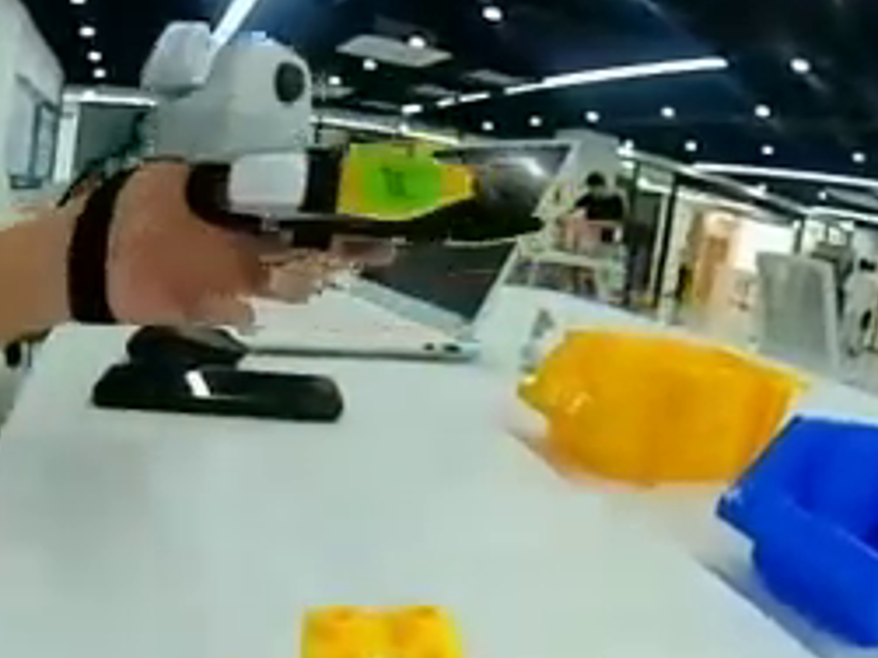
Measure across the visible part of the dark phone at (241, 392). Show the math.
Real size ≈ 16.5 cm
Opposite edges: (100, 383), (341, 400)
Apparent size = √((341 − 100)² + (400 − 383)²) = 242 px
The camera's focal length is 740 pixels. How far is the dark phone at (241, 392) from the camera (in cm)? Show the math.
Depth = focal length × real size ÷ apparent size = 740 × 16.5 ÷ 242 = 50.5 cm
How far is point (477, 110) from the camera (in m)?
5.406
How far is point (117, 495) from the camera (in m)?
0.339
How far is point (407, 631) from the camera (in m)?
0.150
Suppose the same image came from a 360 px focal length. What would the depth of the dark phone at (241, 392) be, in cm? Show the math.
Depth = focal length × real size ÷ apparent size = 360 × 16.5 ÷ 242 = 24.5 cm
